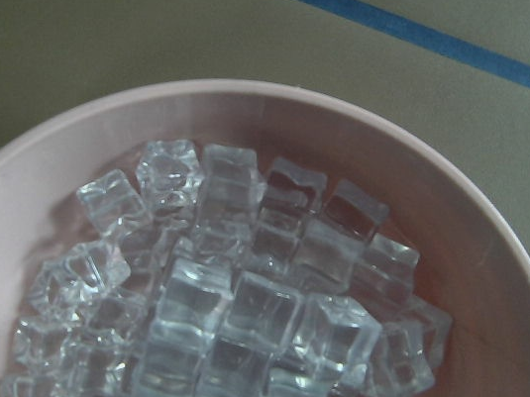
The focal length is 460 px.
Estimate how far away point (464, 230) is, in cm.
14.7
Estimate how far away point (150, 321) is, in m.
0.174
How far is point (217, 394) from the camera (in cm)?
17.0
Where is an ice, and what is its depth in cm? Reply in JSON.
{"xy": [114, 207], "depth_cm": 17.0}
